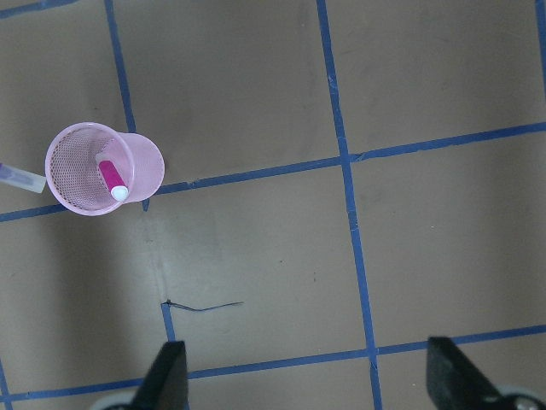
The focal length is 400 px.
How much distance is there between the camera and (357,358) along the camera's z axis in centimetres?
49.1

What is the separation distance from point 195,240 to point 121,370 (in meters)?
0.20

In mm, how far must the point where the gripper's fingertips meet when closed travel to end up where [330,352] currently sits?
359

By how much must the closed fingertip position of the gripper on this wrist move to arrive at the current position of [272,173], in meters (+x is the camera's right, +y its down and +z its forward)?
(-0.014, -0.095, 0.312)

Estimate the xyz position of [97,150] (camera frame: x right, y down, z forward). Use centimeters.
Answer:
(-20.5, -6.3, 46.0)

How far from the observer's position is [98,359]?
0.51 m

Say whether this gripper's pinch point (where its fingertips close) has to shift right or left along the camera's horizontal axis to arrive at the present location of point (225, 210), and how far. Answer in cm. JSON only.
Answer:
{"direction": "left", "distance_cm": 7.1}

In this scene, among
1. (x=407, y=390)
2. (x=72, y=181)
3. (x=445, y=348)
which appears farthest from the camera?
(x=407, y=390)

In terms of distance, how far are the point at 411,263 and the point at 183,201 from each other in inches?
11.18

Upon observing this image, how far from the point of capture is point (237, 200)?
1.568 ft

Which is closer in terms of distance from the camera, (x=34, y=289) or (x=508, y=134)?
(x=508, y=134)

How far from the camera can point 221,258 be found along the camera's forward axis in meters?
0.49

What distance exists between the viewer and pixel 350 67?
0.45 meters

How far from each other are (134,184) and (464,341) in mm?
423

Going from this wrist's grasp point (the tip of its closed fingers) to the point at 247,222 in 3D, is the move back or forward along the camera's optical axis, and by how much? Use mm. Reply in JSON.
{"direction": "forward", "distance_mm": 320}

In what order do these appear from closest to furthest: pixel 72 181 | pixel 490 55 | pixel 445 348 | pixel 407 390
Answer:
pixel 445 348
pixel 72 181
pixel 490 55
pixel 407 390

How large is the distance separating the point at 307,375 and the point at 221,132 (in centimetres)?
31.8

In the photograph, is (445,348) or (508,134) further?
(508,134)

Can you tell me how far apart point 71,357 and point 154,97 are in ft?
1.15

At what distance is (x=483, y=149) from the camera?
0.46m

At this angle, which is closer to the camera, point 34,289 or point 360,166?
point 360,166

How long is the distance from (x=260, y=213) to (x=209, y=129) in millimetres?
117

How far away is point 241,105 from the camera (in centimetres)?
46.5

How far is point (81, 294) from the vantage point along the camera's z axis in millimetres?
502

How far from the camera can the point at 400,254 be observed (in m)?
0.47

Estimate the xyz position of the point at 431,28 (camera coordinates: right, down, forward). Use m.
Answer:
(0.175, -0.198, 0.444)

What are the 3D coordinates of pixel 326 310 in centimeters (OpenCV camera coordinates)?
(6.3, 12.9, 48.7)
